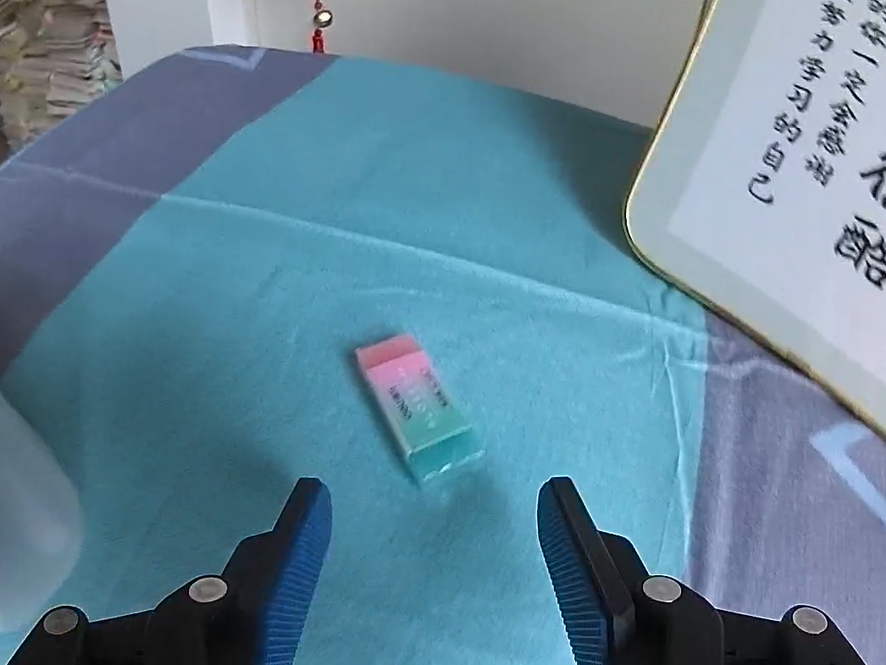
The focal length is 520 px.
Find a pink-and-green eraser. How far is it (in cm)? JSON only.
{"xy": [421, 407], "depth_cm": 14.9}
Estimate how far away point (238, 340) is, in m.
0.172
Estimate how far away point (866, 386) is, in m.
0.157
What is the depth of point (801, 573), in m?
0.127
